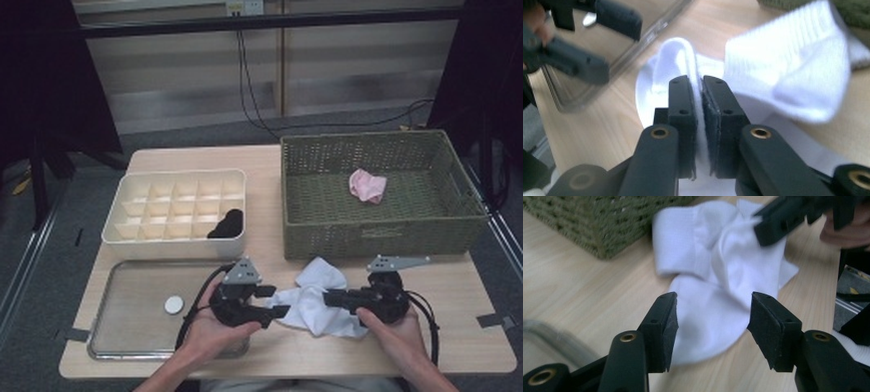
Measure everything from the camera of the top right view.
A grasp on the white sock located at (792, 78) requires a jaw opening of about 5.8 cm.
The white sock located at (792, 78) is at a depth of 11.3 cm.
